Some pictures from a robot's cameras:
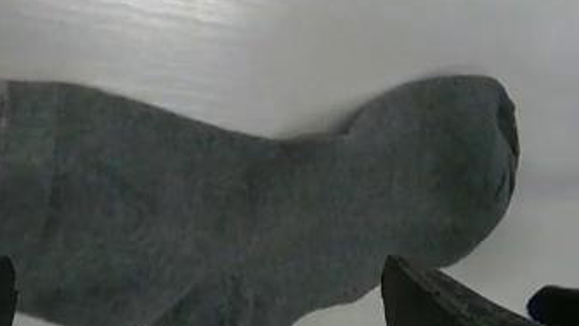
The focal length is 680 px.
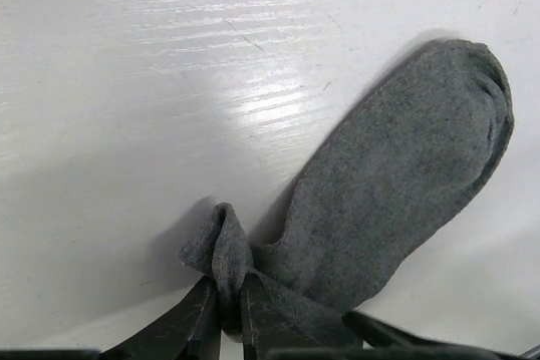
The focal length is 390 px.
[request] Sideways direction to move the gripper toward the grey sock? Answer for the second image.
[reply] right
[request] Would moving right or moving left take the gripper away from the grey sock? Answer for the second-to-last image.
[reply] right
